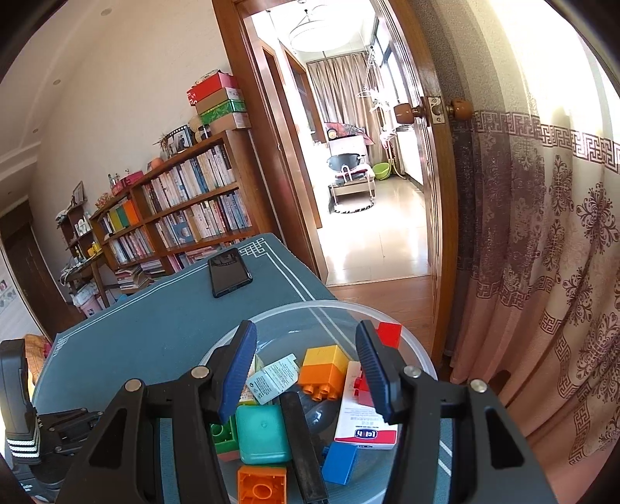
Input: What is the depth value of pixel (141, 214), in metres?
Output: 1.257 metres
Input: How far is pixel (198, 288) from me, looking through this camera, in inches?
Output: 17.5 inches
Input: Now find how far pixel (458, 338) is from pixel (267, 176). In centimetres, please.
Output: 117.8 centimetres
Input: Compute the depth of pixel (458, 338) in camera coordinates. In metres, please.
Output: 0.680 metres
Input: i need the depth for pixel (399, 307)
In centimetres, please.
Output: 130.8 centimetres
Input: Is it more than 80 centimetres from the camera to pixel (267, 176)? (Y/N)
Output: Y
